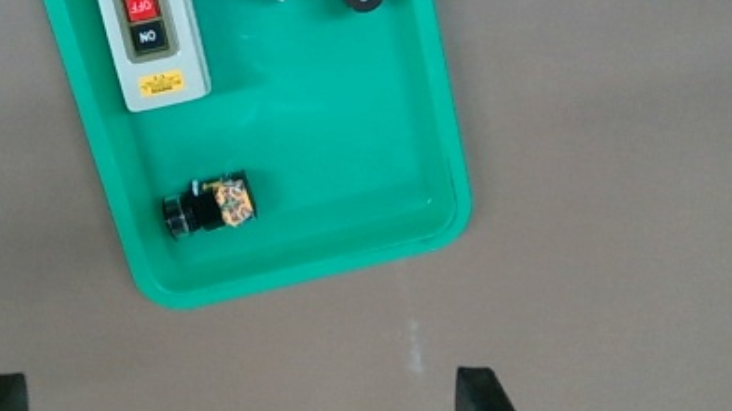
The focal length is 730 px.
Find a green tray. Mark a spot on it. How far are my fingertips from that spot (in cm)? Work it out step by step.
Where the fingertips would meet: pixel (246, 384), depth ≈ 16.4 cm
Green tray: pixel (329, 103), depth ≈ 55.2 cm
Ahead = object depth − fingertip depth = 55.2 − 16.4 = 38.8 cm
Right of the fingertips ≈ 3.9 cm
Down from the fingertips ≈ -6.8 cm
Total distance = √(ahead² + right² + down²) = √(38.8² + 3.9² + (-6.8)²) = 39.6 cm
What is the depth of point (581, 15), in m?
0.543
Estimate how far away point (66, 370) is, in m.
0.600
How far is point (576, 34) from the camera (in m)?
0.546
